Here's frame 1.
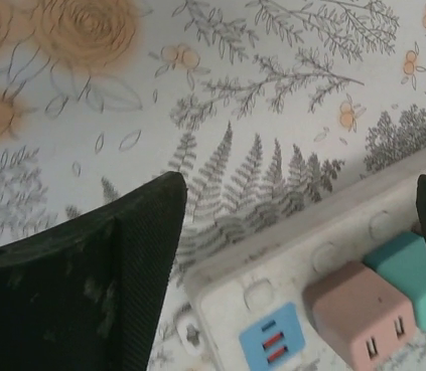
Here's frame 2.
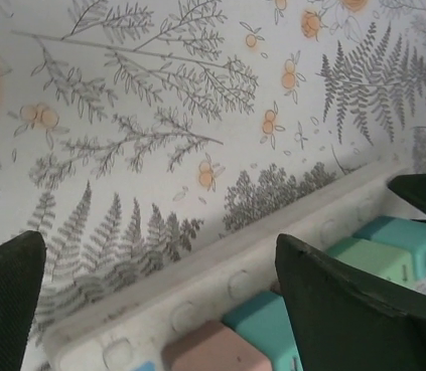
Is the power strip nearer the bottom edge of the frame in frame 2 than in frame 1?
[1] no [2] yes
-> 2
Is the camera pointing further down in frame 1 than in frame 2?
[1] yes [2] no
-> 1
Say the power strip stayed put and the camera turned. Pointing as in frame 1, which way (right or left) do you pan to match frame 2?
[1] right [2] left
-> 1
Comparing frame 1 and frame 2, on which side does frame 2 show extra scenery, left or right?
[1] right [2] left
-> 1
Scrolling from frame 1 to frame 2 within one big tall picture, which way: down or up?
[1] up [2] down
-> 1
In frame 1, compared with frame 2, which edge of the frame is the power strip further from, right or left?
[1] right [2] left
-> 2
